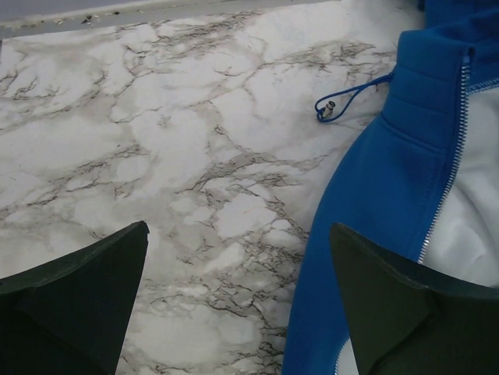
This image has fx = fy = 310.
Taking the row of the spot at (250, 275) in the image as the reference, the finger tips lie above it.
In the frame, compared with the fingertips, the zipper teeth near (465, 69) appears higher.
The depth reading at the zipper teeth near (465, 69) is 7.4 inches.
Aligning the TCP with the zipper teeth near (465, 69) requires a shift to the right.
